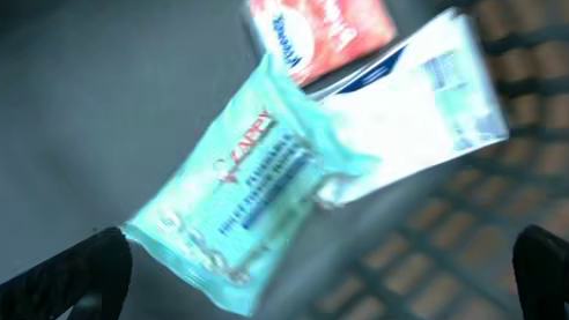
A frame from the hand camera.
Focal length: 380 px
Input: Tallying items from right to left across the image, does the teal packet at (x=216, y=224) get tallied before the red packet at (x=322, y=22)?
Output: No
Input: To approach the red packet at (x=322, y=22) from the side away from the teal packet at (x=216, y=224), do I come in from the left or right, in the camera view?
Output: Right
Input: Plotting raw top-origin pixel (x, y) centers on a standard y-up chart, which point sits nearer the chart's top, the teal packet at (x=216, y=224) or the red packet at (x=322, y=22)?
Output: The teal packet
